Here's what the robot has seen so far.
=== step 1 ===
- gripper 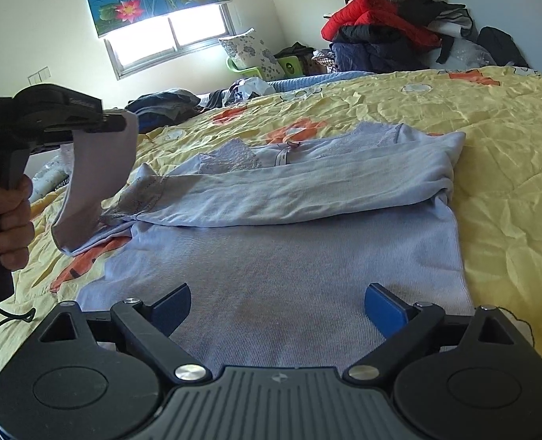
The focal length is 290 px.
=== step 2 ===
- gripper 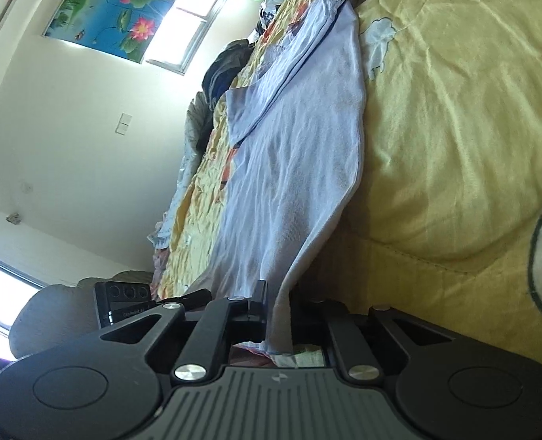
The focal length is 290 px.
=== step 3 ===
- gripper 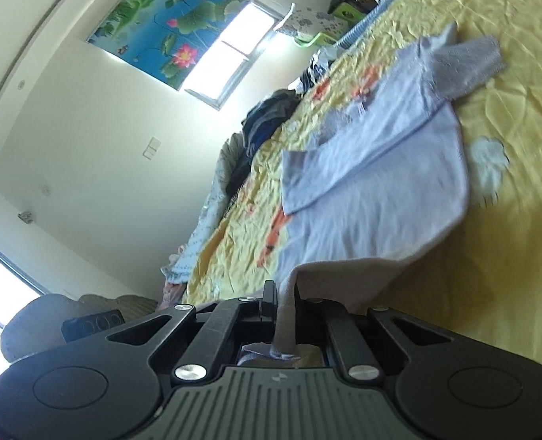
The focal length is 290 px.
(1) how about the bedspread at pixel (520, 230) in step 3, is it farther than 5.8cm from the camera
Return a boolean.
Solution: True
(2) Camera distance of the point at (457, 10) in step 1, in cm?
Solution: Roughly 115.0cm.
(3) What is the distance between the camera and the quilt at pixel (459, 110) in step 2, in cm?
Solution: 9.3cm.
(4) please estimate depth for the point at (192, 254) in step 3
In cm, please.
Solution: The point at (192, 254) in step 3 sits about 133.3cm away.
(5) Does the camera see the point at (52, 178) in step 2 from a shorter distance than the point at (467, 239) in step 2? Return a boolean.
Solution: False
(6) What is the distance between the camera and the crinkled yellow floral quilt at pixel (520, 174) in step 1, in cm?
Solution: Depth: 18.3cm.
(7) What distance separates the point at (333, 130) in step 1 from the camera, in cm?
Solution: That's 38.2cm.
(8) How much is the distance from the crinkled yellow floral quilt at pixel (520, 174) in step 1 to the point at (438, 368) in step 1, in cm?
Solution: Just about 22.9cm.
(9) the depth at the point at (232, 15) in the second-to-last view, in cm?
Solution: I'd say 212.5cm.
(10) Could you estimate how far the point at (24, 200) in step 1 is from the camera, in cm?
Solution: Maybe 15.6cm.
